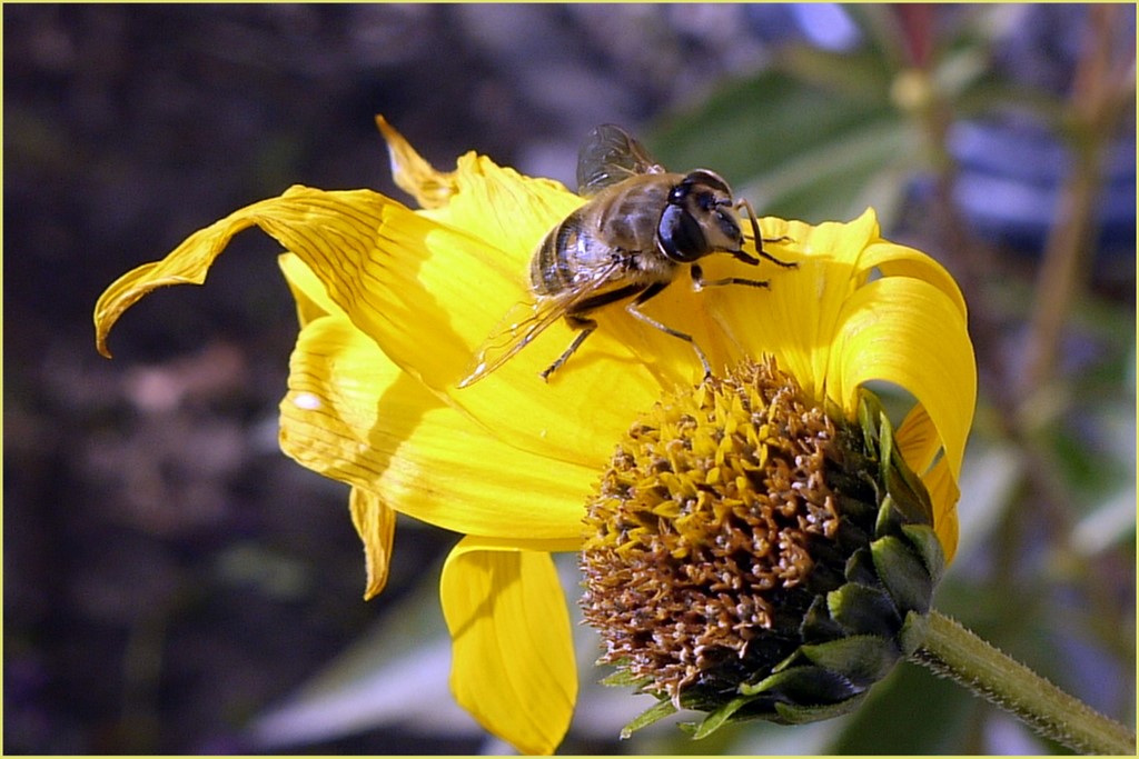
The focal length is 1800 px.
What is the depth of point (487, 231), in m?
0.115
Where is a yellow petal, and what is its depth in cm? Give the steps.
Location: (454, 318)
Edges: (283, 198), (617, 433)
Size in pixels = √((617 - 283)² + (433 - 198)²) = 408 px
Real size ≈ 2.5 cm
Distance from the camera = focal length · real size / size in pixels = 1800 · 2.5 / 408 = 11.0 cm
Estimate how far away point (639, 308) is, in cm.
11.3
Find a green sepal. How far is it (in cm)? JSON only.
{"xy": [804, 685], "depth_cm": 10.0}
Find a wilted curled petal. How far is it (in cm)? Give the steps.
Location: (214, 247)
Edges: (95, 311), (375, 192)
Size in pixels = √((375 - 95)² + (311 - 192)²) = 304 px
Real size ≈ 1.8 cm
Distance from the camera = focal length · real size / size in pixels = 1800 · 1.8 / 304 = 10.7 cm
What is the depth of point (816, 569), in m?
0.101
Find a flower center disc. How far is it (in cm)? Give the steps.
Location: (711, 532)
Edges: (653, 690), (772, 362)
Size in pixels = √((772 - 653)² + (690 - 362)²) = 349 px
Real size ≈ 2.0 cm
Distance from the camera = focal length · real size / size in pixels = 1800 · 2.0 / 349 = 10.3 cm
